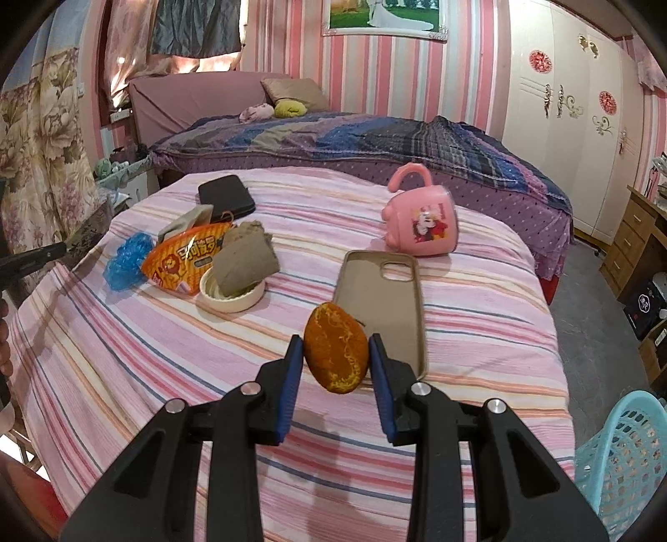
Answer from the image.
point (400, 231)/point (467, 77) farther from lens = point (467, 77)
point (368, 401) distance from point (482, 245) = 24.7 centimetres
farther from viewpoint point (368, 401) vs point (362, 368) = point (368, 401)
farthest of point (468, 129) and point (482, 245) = point (468, 129)
